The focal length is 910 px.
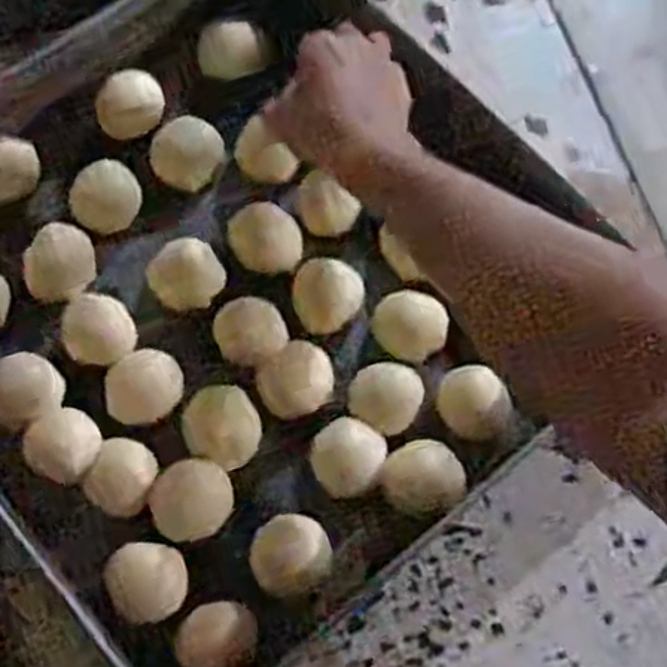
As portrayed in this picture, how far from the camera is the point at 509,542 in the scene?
0.561 meters

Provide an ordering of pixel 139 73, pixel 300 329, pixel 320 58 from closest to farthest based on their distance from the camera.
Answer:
pixel 320 58 < pixel 300 329 < pixel 139 73

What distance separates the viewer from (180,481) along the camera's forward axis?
1.782 feet

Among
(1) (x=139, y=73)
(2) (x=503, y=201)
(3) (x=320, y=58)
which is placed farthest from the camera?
(1) (x=139, y=73)

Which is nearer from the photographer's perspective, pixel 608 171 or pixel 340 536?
pixel 340 536

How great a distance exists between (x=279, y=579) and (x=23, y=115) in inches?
14.22

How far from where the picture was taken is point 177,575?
519mm

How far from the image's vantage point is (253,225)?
0.604 meters

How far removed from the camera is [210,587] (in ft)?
1.768

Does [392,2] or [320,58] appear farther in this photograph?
[392,2]

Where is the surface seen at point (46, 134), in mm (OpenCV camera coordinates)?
(-201, -138, 638)

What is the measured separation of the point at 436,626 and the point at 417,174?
0.267 m

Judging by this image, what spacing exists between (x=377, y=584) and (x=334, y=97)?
0.287 metres

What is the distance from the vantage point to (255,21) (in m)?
0.668

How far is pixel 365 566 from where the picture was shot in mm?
543

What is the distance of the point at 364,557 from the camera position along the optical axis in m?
0.544

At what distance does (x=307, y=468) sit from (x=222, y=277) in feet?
0.469

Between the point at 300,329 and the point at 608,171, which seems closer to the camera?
the point at 300,329

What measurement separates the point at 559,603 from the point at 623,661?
4.9cm

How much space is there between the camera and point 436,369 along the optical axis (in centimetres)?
58.6

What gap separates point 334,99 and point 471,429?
220 mm

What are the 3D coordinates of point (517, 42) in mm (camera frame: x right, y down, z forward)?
(137, -217, 706)

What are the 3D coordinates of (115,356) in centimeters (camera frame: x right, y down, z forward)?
(-14.2, 1.6, 58.2)
